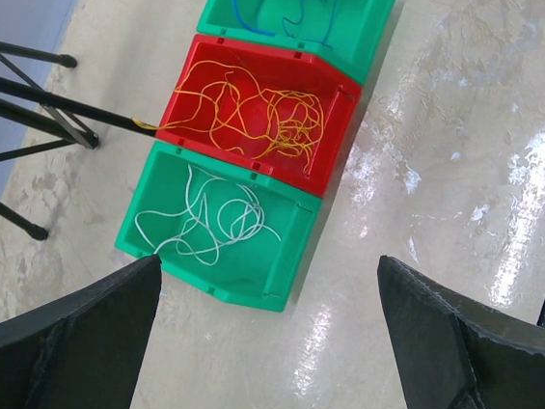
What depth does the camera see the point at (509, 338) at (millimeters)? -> ~68 millimeters
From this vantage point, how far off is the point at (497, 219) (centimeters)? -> ~34.1 centimeters
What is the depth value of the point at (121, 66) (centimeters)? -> ~53.5 centimeters
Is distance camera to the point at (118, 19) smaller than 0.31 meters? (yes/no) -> no
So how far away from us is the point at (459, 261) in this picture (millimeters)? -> ~347 millimeters
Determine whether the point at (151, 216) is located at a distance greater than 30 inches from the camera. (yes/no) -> no
